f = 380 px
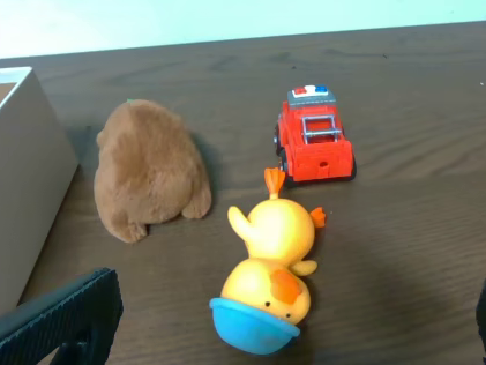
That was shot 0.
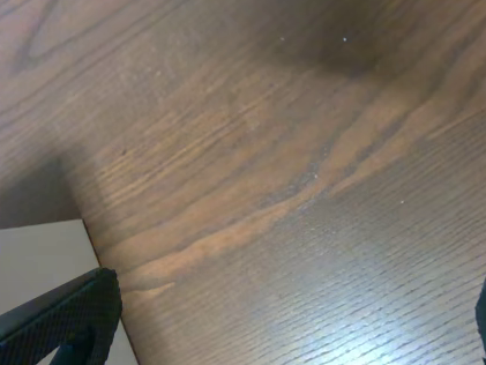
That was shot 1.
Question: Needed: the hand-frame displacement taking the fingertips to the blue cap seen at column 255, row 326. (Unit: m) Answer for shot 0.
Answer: left 0.021 metres, down 0.092 metres and forward 0.076 metres

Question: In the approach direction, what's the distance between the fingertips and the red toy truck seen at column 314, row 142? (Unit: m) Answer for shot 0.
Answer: approx. 0.213 metres

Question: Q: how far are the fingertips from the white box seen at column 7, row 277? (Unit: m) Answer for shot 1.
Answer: approx. 0.232 metres

